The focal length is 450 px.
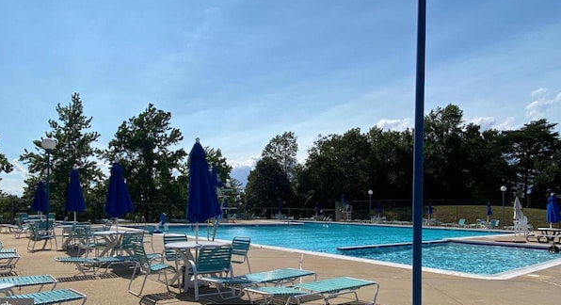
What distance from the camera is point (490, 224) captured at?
83.7 ft

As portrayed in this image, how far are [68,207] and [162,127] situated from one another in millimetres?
20537

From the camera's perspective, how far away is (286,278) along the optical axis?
6136 mm

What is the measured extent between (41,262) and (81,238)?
42.6 inches

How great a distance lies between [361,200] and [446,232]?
15.8 m

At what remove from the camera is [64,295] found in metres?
4.58

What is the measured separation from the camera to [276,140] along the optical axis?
156 ft

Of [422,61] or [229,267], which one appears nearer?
[422,61]

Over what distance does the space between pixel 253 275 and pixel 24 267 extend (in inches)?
201

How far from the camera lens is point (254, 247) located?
1310 centimetres

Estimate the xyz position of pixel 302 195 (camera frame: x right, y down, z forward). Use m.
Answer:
(2.20, 4.26, 44.81)

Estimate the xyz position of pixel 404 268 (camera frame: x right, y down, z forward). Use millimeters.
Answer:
(2463, 2313, 8963)

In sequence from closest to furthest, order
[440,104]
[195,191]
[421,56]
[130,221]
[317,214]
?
[421,56] → [195,191] → [130,221] → [317,214] → [440,104]

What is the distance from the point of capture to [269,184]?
148ft

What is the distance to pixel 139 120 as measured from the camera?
32289mm

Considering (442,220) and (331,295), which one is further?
(442,220)

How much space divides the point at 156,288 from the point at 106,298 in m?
0.87

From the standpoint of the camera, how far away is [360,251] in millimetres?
15089

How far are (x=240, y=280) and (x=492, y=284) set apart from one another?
4.32m

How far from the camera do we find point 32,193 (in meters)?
29.7

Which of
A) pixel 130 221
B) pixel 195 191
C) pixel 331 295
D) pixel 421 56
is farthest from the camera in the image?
pixel 130 221

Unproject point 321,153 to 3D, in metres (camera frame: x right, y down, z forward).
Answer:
(4.16, 0.15, 45.80)
